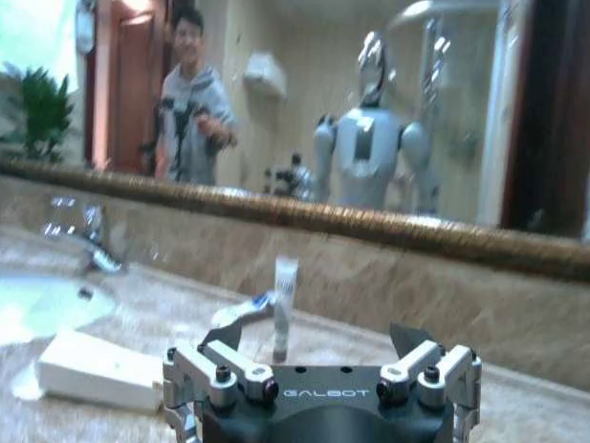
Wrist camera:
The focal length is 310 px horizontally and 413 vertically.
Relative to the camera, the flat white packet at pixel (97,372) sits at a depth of 1.1 feet.
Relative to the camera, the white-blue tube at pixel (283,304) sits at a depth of 1.5 feet.
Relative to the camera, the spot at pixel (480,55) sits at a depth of 7.1 feet.
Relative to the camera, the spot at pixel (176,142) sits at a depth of 5.9 feet.
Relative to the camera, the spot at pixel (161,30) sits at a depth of 7.7 feet.
